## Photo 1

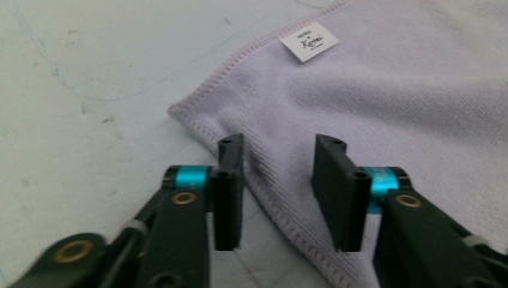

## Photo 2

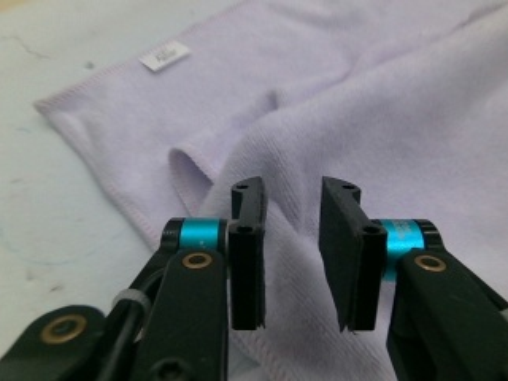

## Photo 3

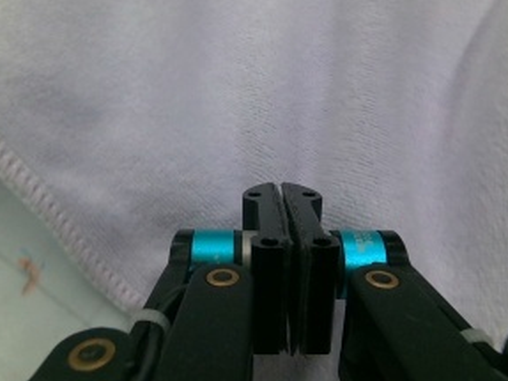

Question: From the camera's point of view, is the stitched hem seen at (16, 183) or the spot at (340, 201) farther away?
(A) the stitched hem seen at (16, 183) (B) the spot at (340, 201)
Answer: B

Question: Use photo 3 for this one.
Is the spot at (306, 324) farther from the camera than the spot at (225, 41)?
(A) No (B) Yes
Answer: A

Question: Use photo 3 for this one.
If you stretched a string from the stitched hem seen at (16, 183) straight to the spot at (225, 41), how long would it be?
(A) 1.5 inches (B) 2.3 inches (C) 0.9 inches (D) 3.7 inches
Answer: D

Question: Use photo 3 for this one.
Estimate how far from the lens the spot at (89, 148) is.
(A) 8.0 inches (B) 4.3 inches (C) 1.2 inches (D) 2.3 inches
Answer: B

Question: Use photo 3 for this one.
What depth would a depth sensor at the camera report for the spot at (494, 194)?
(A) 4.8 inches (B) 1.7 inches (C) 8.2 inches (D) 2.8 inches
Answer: A

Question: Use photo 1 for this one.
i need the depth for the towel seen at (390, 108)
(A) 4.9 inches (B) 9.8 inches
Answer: A

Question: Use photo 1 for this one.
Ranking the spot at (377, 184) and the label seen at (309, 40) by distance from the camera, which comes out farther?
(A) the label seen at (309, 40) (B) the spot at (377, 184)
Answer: A

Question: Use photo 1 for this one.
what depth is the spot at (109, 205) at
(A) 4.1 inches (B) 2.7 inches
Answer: A

